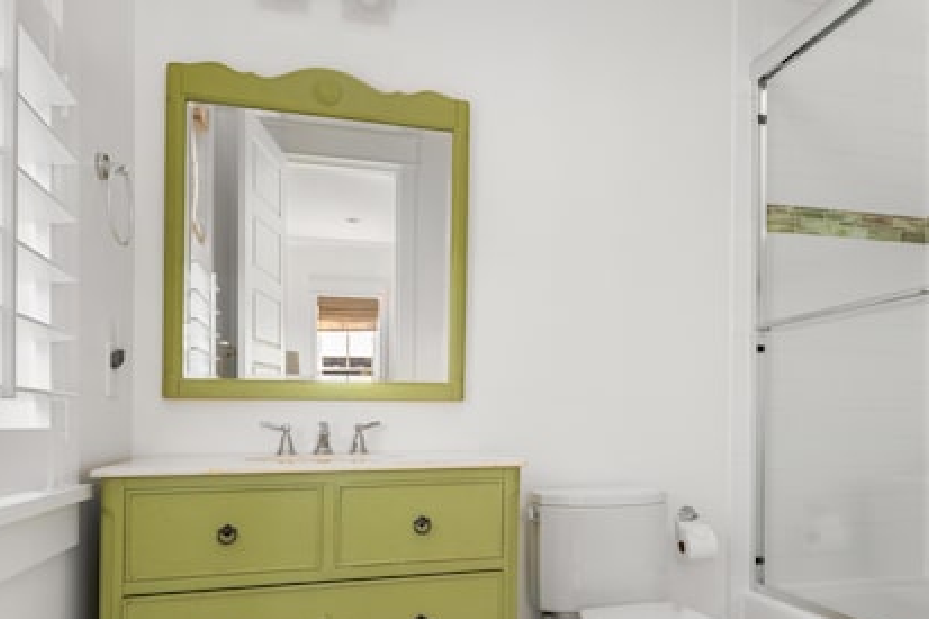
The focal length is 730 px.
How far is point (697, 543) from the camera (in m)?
2.189
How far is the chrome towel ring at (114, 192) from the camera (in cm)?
167.3
